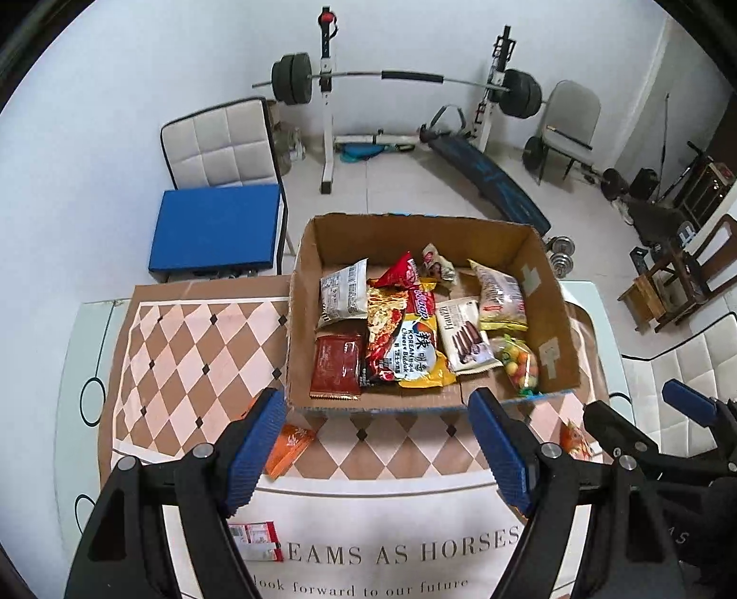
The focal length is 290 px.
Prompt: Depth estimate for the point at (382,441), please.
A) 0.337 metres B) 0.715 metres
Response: A

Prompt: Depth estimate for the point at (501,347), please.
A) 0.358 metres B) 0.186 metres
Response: A

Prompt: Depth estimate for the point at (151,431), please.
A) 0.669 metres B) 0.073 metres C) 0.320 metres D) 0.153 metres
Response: C

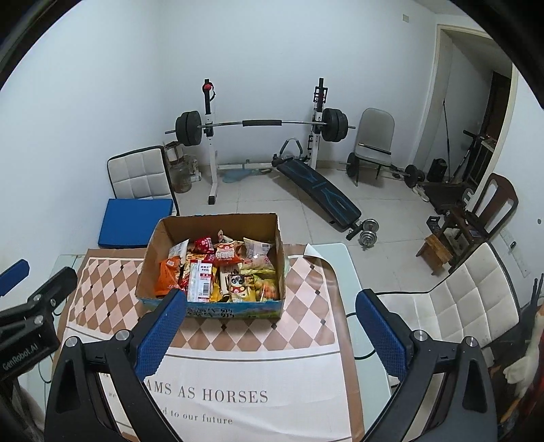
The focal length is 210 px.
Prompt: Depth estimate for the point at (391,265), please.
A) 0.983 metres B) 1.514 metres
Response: B

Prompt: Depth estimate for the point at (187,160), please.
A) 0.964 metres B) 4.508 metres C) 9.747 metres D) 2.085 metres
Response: D

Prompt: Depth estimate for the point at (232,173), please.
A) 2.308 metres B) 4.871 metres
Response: A

